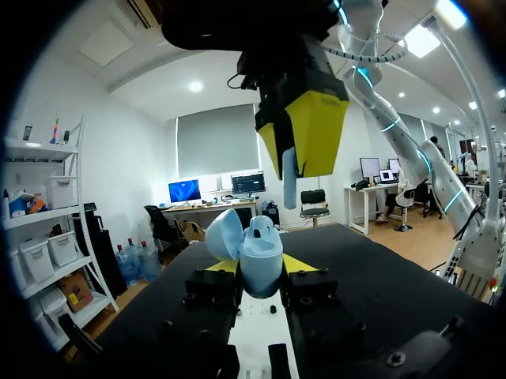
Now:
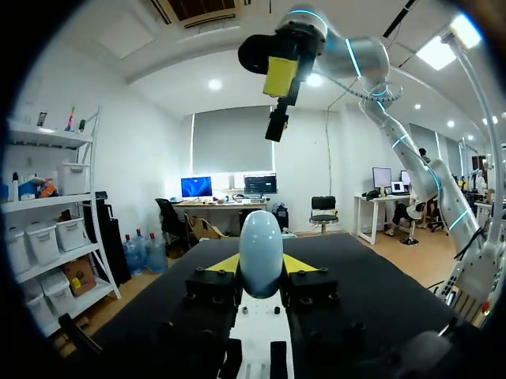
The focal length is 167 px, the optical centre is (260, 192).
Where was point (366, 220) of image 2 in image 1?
[357, 211]
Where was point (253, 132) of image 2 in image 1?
[238, 132]
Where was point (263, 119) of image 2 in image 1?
[248, 118]
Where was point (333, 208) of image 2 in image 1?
[323, 201]
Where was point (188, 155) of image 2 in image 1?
[174, 160]
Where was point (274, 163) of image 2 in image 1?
[261, 160]
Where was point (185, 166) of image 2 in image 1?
[171, 171]
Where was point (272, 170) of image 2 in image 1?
[259, 168]
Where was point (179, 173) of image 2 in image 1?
[166, 178]
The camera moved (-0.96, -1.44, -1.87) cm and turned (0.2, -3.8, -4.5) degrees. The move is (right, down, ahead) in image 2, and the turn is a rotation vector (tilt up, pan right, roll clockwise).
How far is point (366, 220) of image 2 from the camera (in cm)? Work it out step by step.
Same point in image 1: (357, 211)
Lens distortion: too large to triangulate
Estimated depth ≈ 235.1 cm
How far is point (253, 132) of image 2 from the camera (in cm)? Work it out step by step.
Same point in image 1: (238, 132)
Lens distortion: small
With the camera's turn undone = (238, 132) rotated by (-0.2, 3.8, 4.5) degrees = (254, 132)
Disparity in x = 254 - 253 = 1 px, too small to triangulate
Estimated depth ≈ 284.8 cm
